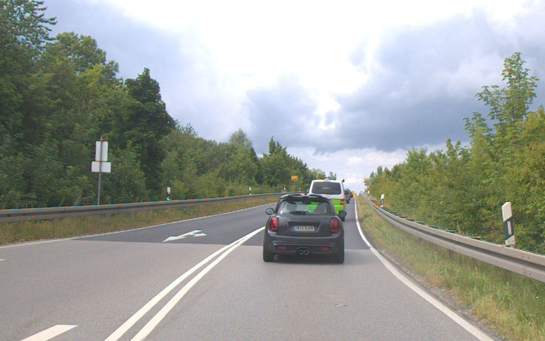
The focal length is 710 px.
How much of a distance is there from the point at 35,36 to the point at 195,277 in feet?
97.6

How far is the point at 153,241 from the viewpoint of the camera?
19866 mm

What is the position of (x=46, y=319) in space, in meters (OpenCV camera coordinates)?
(-2.64, 1.67, 8.57)

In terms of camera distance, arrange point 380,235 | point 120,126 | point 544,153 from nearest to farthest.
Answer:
1. point 544,153
2. point 380,235
3. point 120,126

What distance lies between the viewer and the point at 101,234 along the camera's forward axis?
852 inches

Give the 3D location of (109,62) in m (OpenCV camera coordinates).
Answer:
(-11.01, -6.99, 49.83)

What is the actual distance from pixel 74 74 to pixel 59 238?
86.1 ft

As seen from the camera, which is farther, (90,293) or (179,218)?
(179,218)

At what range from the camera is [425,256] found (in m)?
15.2

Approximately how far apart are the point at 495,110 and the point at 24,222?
13.1m

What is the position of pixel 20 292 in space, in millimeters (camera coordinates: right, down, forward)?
(-3684, 1701, 10742)

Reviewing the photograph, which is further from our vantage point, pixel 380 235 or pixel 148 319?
pixel 380 235

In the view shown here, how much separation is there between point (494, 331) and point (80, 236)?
16.0 metres

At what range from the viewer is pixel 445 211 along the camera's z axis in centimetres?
2304

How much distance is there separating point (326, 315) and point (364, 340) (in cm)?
156

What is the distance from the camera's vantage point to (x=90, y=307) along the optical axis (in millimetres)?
9464

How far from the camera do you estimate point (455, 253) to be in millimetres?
14400

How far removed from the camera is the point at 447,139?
26.0 meters

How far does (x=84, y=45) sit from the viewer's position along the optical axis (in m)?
48.0

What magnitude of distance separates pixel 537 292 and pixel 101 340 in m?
5.40

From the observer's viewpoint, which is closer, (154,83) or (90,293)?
(90,293)

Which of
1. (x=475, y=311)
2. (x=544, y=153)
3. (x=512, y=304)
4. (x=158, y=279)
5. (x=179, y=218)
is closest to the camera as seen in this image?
(x=512, y=304)

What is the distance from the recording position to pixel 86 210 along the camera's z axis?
2293cm
